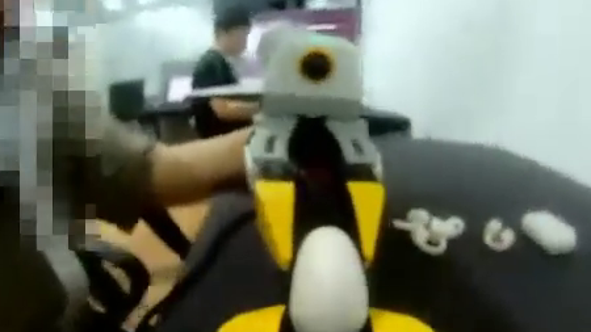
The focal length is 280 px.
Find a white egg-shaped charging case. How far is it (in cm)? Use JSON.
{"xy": [327, 289], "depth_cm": 9.8}
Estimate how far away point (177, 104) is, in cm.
177.1
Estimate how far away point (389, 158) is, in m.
0.475
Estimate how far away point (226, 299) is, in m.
0.135
